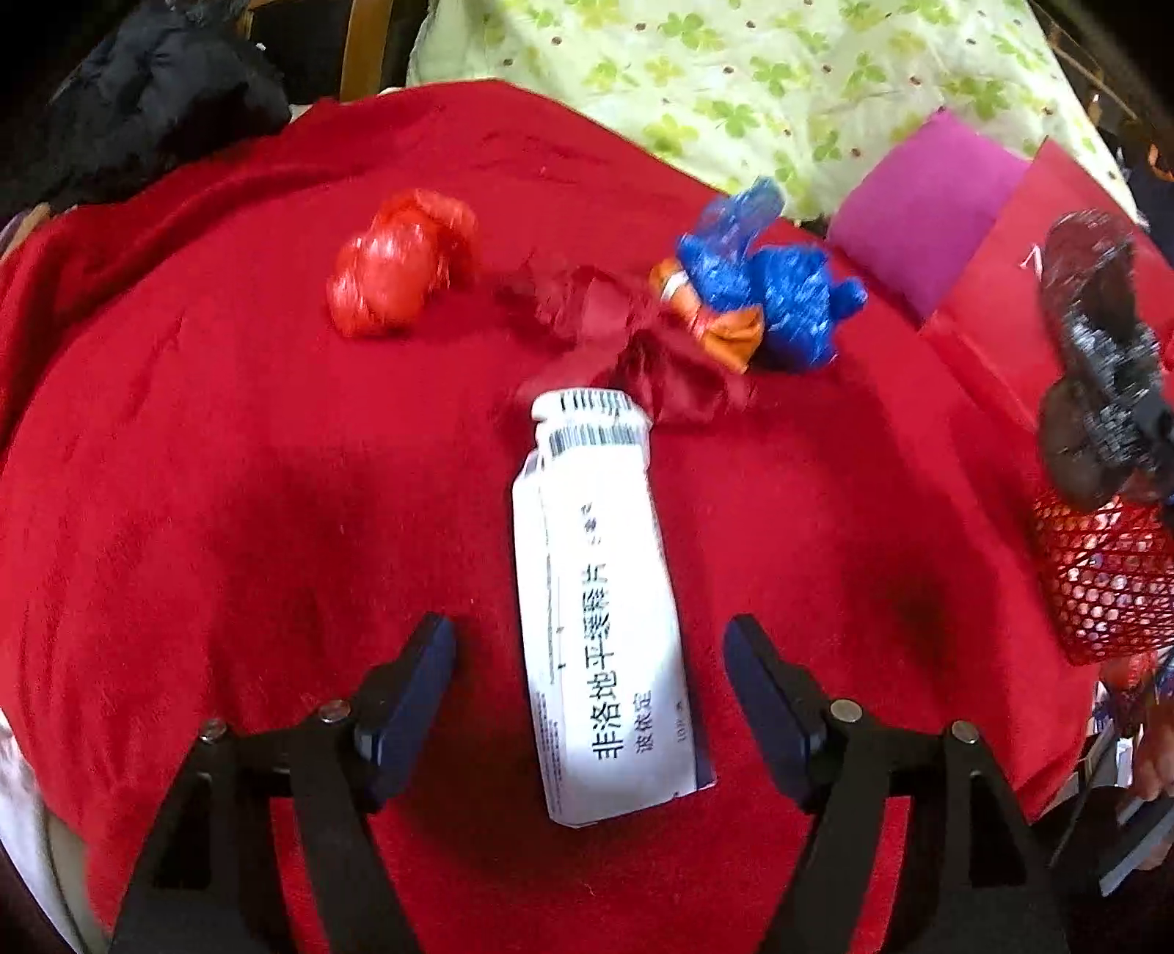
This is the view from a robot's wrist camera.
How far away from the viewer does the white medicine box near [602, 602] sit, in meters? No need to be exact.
It's roughly 0.11 m from the lens.
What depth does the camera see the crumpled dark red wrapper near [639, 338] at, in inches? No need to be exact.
7 in from the camera.
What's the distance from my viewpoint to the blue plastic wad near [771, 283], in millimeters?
About 194 mm from the camera.
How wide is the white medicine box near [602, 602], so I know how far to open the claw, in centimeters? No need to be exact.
4 cm, roughly.
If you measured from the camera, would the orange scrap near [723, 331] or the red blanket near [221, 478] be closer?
It looks like the red blanket is nearer.
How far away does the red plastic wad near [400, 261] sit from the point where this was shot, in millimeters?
Looks like 163 mm.
